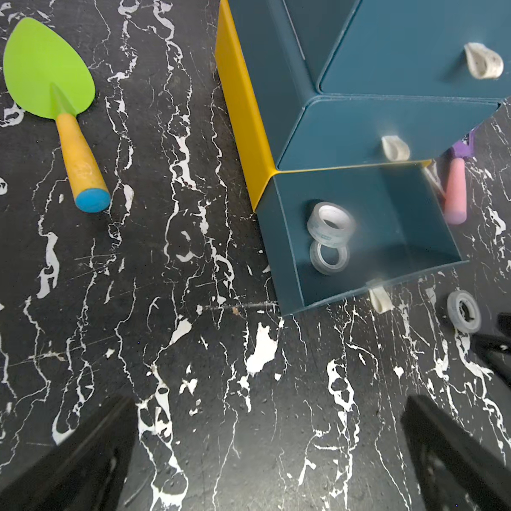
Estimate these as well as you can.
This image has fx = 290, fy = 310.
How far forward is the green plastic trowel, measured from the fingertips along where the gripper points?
25.5 centimetres.
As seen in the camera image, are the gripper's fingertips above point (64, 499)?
Yes.
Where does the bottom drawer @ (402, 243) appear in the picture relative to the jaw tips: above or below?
Above.
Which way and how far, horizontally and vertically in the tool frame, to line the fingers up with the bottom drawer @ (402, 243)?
Right by 15.7 centimetres / down by 6.2 centimetres.
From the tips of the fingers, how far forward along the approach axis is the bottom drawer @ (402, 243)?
24.8 centimetres.
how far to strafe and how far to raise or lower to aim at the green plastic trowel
Left by 21.7 centimetres / up by 9.7 centimetres.
